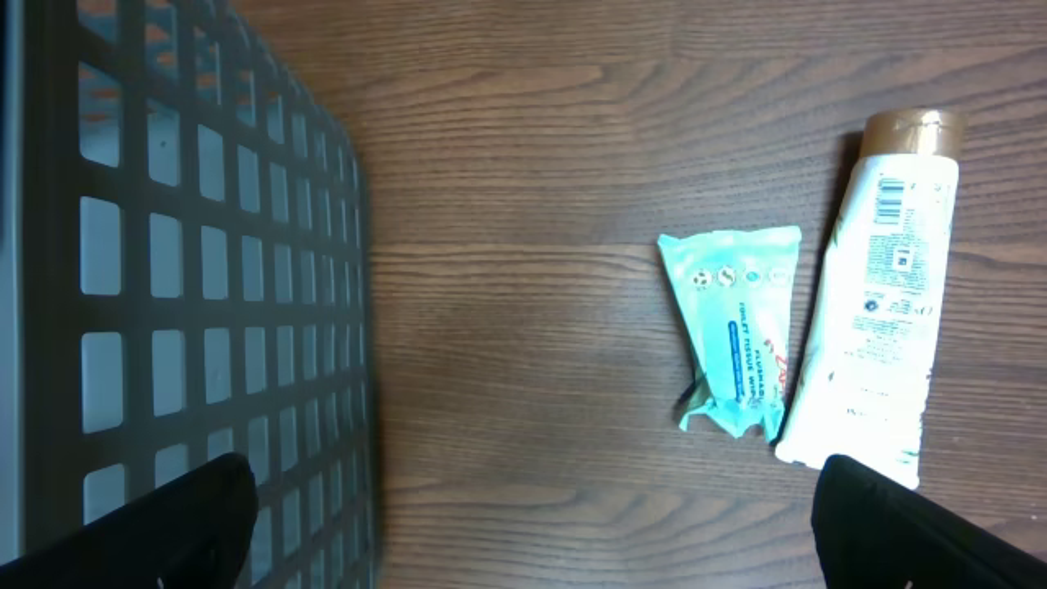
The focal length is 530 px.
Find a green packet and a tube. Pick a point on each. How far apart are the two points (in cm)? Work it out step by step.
Green packet: pixel (728, 267), depth ≈ 31.5 cm
Tube: pixel (856, 418), depth ≈ 30.6 cm
Gap in the image plane ≈ 11.3 cm
Depth gap = 31.5 - 30.6 = 0.9 cm
Straight-line distance = √(gap in the image plane² + depth gap²) = √(11.3² + 0.9²) = 11.3 cm
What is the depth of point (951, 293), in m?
0.322
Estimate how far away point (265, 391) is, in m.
0.221
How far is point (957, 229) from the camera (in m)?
0.323
